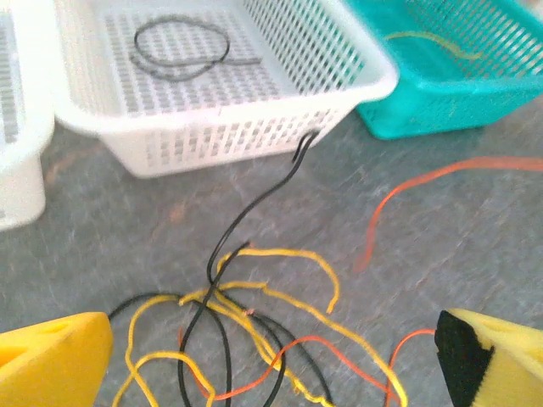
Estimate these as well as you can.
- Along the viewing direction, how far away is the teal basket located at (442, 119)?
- I'd estimate 36.4 cm.
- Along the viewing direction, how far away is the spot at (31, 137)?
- I'd estimate 17.4 cm.
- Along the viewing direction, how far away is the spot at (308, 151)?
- I'd estimate 35.8 cm.
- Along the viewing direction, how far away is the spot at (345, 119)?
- I'd estimate 39.7 cm.
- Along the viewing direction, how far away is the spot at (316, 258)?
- I'd estimate 29.1 cm.
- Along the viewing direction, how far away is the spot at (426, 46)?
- I'd estimate 51.6 cm.
